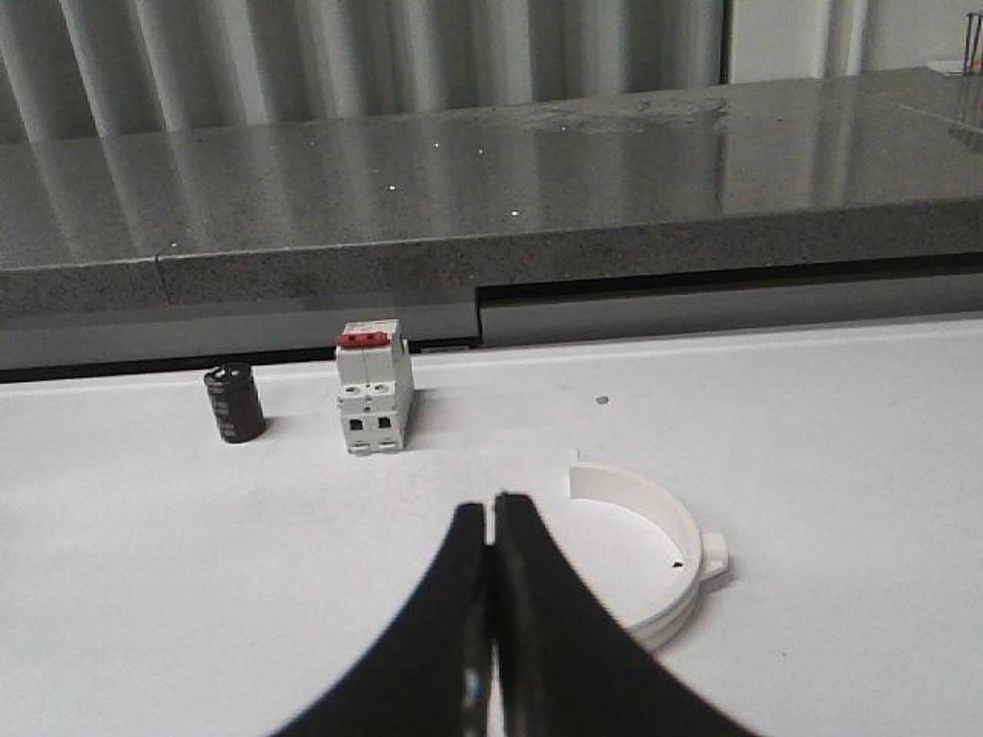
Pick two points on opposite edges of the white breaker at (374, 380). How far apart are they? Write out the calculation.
Physical size ≈ 8.2 cm
Edge pixels: (371, 321), (378, 449)
Size in pixels = √((378 - 371)² + (449 - 321)²) = 128 px
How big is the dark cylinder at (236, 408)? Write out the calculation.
Physical size ≈ 5.3 cm
Edge pixels: (224, 364), (245, 441)
Size in pixels = √((245 - 224)² + (441 - 364)²) = 80 px
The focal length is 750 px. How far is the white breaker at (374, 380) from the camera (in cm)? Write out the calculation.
Depth = focal length · physical size / size in pixels = 750 · 8.2 / 128 = 48.0 cm
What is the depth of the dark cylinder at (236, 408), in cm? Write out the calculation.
Depth = focal length · physical size / size in pixels = 750 · 5.3 / 80 = 49.7 cm
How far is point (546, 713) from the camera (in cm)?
6.4
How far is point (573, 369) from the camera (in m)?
0.554
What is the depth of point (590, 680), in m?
0.068
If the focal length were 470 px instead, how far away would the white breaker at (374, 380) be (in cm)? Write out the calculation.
Depth = focal length · physical size / size in pixels = 470 · 8.2 / 128 = 30.1 cm
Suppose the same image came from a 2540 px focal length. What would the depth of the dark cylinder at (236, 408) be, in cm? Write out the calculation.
Depth = focal length · physical size / size in pixels = 2540 · 5.3 / 80 = 168.3 cm
